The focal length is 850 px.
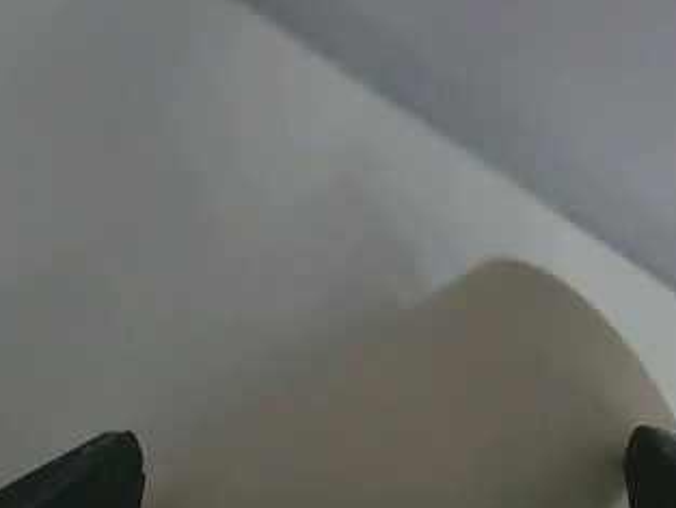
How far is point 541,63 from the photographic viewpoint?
202 millimetres

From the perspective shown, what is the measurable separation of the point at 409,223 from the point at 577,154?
0.167ft

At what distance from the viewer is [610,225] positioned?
25.1 cm

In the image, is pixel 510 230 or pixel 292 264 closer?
pixel 292 264

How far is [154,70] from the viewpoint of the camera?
20.5 centimetres

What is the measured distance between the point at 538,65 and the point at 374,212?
5.4cm

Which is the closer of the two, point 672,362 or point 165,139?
point 165,139

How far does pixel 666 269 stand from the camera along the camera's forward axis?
25.9cm

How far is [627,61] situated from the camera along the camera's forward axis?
186 millimetres

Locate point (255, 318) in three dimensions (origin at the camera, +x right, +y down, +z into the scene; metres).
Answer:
(-0.020, 0.016, 0.207)

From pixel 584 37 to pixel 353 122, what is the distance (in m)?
0.062

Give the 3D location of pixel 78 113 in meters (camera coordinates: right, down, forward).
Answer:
(-0.059, -0.031, 0.198)

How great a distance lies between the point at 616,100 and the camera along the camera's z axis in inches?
7.94

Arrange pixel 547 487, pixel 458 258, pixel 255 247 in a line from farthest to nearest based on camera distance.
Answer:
pixel 458 258
pixel 255 247
pixel 547 487

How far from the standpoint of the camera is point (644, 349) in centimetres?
24.9

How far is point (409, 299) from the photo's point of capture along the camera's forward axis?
0.222 meters

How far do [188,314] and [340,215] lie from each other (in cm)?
4.6
